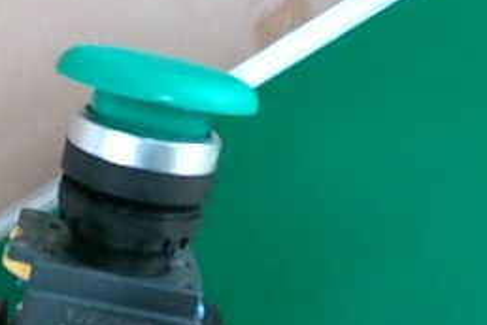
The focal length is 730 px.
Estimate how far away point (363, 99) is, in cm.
27.4
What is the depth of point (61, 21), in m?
0.335
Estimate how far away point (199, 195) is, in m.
0.143
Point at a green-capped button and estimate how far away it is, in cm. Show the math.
Location: (150, 95)
Edges: (62, 75), (233, 115)
Span in the image = sqrt((233 - 62)^2 + (115 - 75)^2) = 176 px
True span: about 3.5 cm
Depth = focal length * true span / span in the image = 730 * 3.5 / 176 = 14.5 cm
